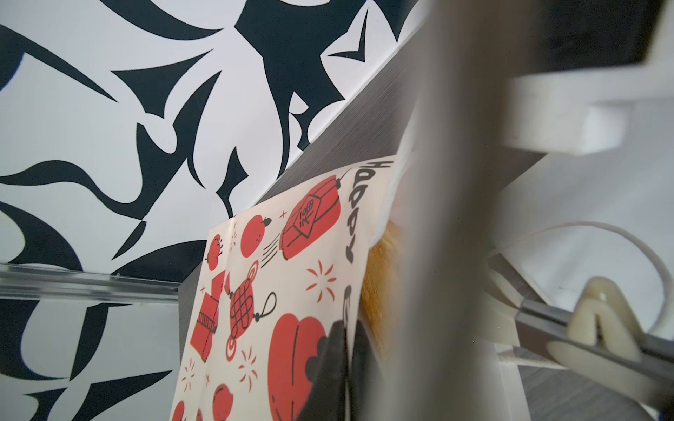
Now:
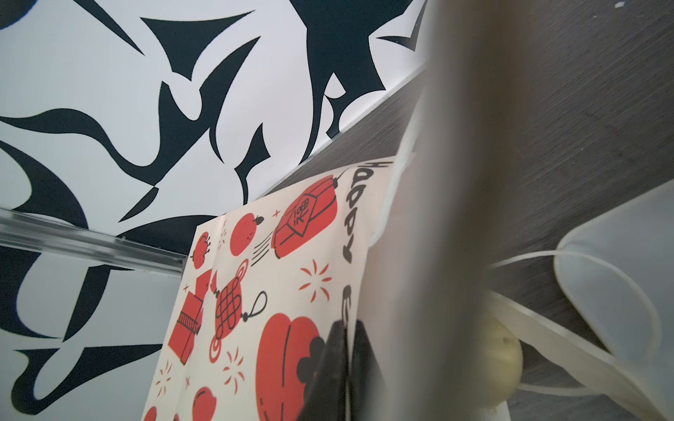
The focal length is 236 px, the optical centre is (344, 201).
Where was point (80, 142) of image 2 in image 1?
[67, 189]
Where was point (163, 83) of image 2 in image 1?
[139, 124]
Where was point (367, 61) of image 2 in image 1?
[323, 77]
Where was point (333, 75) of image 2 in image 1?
[294, 93]
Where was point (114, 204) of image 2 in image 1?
[105, 243]
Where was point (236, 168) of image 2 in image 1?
[217, 192]
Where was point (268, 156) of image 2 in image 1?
[246, 175]
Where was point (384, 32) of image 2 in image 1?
[334, 50]
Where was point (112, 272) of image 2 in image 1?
[110, 309]
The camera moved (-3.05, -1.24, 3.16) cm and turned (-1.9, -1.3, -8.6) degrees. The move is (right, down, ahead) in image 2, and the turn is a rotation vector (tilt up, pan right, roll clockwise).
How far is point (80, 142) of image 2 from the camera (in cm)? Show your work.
Match in image 1: (67, 189)
Lens distortion: small
With the camera's turn undone = (67, 189) rotated by (1.9, 1.3, 8.6) degrees = (83, 141)
Disparity in x = 83 - 80 = 3 px, too small to triangulate
Depth ~ 30.5 cm
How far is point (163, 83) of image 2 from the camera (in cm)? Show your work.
Match in image 1: (139, 124)
Lens distortion: small, but non-square pixels can throw off triangulation
Depth ~ 29.1 cm
